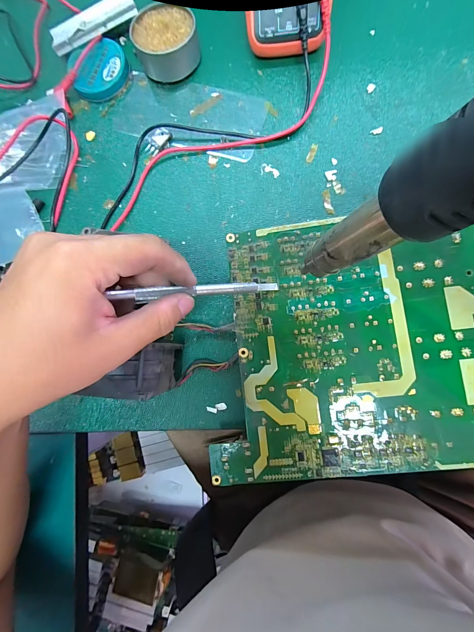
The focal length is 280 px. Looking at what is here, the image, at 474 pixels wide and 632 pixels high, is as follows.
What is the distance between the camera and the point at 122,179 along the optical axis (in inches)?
11.59

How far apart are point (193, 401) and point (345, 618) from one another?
0.638ft

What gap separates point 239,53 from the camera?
0.295 m

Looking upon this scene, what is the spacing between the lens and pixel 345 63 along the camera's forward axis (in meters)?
0.283

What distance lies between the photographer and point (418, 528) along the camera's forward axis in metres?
0.290

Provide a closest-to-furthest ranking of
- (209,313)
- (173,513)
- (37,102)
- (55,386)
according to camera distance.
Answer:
(55,386) → (209,313) → (37,102) → (173,513)

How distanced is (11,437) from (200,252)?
19.8 cm

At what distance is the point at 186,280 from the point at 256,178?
157 millimetres

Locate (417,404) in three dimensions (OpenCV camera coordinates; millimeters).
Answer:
(132, 65, 209)

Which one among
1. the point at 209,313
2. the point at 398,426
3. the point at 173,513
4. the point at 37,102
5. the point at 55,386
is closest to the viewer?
the point at 55,386

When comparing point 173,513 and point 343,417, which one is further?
point 173,513

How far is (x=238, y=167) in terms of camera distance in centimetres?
28.1

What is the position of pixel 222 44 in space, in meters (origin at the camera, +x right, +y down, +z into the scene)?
(-0.016, -0.287, 0.299)

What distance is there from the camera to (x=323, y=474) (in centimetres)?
21.0

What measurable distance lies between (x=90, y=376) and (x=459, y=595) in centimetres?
36.9

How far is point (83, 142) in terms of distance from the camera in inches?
11.86

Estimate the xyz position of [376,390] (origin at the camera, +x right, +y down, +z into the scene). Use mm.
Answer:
(105, 56, 212)

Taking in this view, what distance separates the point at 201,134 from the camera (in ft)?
0.945

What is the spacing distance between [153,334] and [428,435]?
20.6 cm

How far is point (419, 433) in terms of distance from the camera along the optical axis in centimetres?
20.6

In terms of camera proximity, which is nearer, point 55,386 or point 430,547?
point 55,386

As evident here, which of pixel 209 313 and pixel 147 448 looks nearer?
pixel 209 313

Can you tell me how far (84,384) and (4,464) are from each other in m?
0.086
